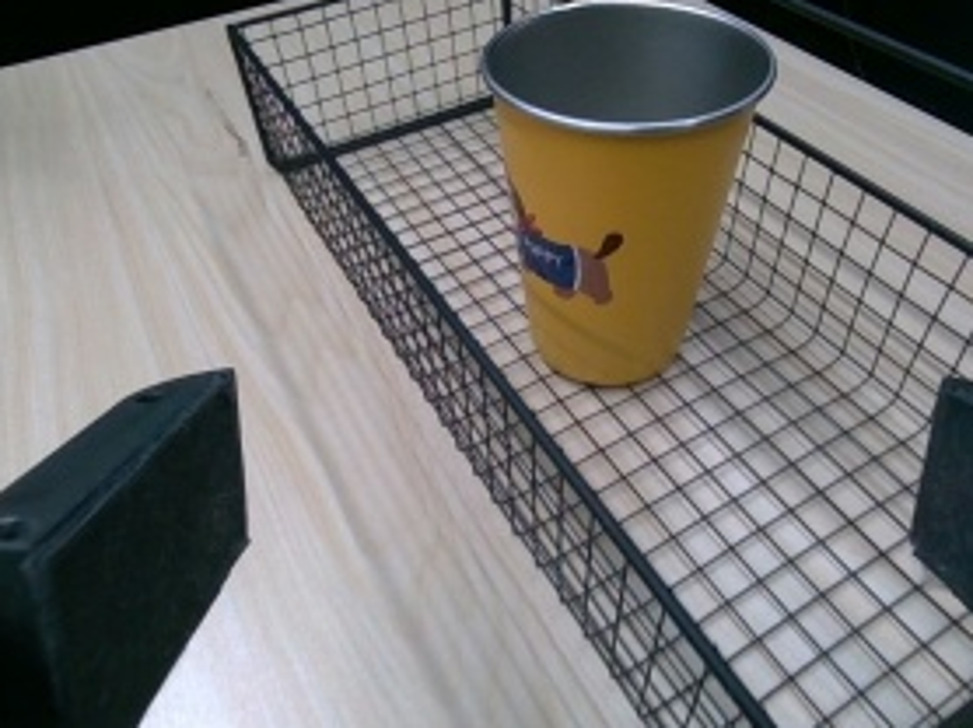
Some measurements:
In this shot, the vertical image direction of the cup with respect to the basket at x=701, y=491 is up.
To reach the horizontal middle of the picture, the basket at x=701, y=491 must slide left.
